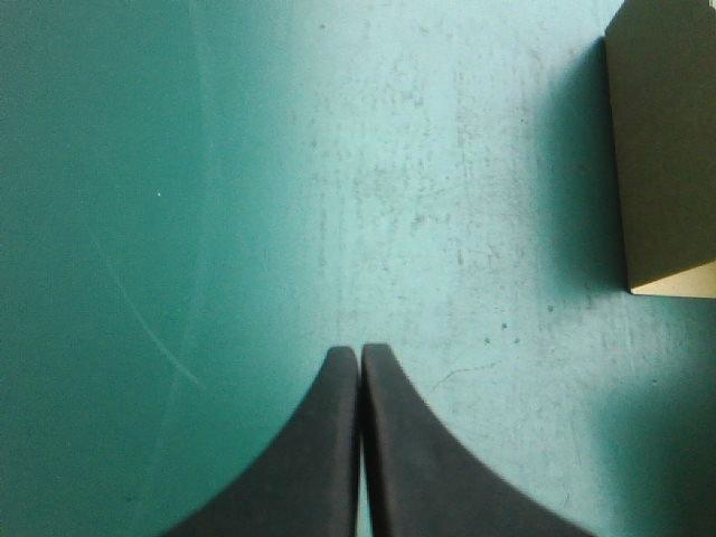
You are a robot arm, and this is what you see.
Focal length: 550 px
The box at (666,147) — depth, in centimetres?

about 29.9 centimetres

Has the surface at (709,489) got more than 13 centimetres of space between it and the camera? Answer yes or no.

yes

So how far away from us is the surface at (344,423) in this picture, in centimetres?

about 8.6 centimetres

the camera and the surface at (710,248) less than 10 centimetres apart? Answer yes or no.

no

For the log: distance between the surface at (35,24) and the box at (666,147), in centimetres?

about 36.8 centimetres

Depth of the surface at (301,157) from the viewer, in centimetres?

about 33.0 centimetres

If I'm looking through this camera, how far away is the surface at (351,430), in centimetres?

about 8.7 centimetres

